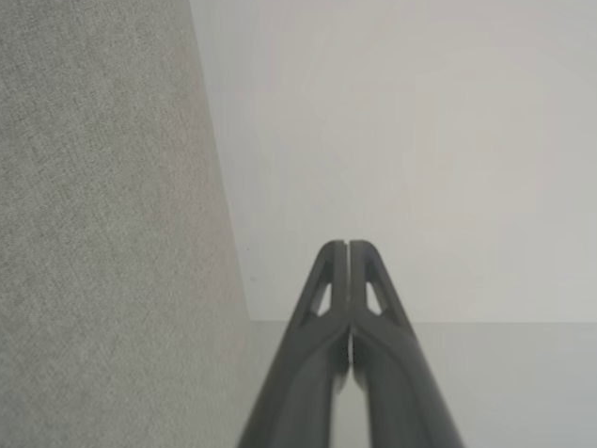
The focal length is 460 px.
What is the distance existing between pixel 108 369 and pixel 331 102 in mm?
446

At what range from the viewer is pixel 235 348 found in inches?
19.34

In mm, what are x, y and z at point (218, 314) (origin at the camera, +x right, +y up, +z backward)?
(-71, -82, -434)

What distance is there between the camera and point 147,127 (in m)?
0.299

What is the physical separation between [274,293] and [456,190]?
357mm

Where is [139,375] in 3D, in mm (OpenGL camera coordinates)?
(-92, -89, -285)

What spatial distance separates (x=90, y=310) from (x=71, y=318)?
1.4cm

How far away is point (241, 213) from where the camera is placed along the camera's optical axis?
74.5 centimetres

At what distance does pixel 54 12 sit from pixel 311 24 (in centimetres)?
40.0

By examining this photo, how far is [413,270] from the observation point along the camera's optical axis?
71.2 centimetres

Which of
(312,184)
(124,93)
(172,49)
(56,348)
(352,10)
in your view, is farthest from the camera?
(312,184)

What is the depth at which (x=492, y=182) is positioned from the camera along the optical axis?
602 mm

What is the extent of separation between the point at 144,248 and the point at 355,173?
1.329 feet

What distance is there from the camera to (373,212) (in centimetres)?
67.7

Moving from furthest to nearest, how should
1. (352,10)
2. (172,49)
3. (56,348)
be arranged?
(352,10) > (172,49) > (56,348)

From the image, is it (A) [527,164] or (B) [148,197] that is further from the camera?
(A) [527,164]

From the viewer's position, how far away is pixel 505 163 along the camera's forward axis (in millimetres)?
587

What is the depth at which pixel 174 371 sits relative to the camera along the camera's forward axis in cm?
33.4

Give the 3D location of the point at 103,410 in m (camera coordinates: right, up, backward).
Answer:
(-0.099, -0.096, -0.252)

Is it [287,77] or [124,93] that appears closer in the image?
[124,93]

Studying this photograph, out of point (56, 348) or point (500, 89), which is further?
point (500, 89)

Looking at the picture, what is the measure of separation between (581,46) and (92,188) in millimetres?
545

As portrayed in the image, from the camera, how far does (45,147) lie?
0.685 ft
